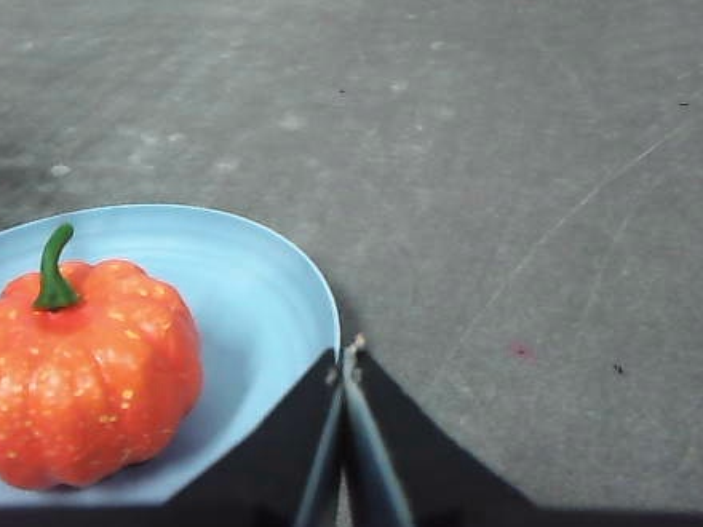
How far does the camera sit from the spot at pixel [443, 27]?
About 59.3 centimeters
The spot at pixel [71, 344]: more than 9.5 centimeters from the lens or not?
Yep
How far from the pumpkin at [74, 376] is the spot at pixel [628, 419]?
About 19.3 centimeters
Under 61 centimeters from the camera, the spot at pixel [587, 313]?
Yep
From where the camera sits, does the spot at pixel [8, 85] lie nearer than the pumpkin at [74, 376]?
Nope
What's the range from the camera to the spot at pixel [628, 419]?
About 26.8 centimeters
